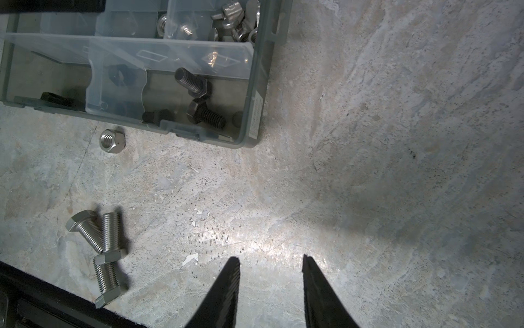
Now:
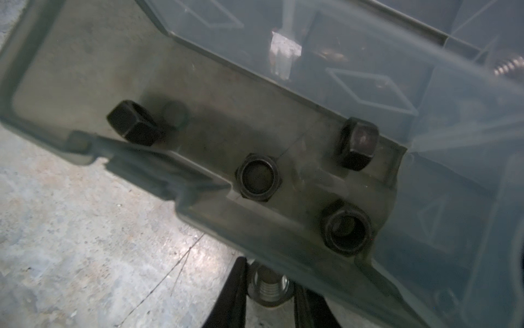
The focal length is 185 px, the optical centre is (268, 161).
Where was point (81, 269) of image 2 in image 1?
[57, 167]
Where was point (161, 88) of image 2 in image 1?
[66, 86]
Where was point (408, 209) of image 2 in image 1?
[133, 91]
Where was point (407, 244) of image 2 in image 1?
[127, 102]
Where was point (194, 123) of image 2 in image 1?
[79, 95]
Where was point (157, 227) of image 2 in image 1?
[76, 142]
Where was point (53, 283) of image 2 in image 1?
[50, 176]
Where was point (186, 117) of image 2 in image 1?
[76, 93]
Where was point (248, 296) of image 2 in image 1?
on the gripper
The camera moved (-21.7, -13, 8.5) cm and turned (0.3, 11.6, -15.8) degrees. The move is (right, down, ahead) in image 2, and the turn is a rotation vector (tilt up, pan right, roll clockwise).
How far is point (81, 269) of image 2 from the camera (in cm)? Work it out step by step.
In image 1: (57, 167)
Lens distortion: small, but non-square pixels can throw off triangulation
Depth by eye: about 10.0 cm
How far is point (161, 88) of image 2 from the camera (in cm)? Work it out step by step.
In image 1: (66, 86)
Lens distortion: small
With the camera's turn undone = (66, 86) rotated by (-0.3, -11.6, 15.8) degrees = (2, -8)
Disparity in x = 2 - 161 = -159 px
Pixels from centre = 2 - 268 = -266 px
Depth = (focal length * move right - pixels from centre * move ahead) / disparity = (185 * (-21.7) - (-266) * 8.5) / (-159) = (-4014.5 - (-2261)) / (-159) = -1753.5 / (-159) = 11.0 cm
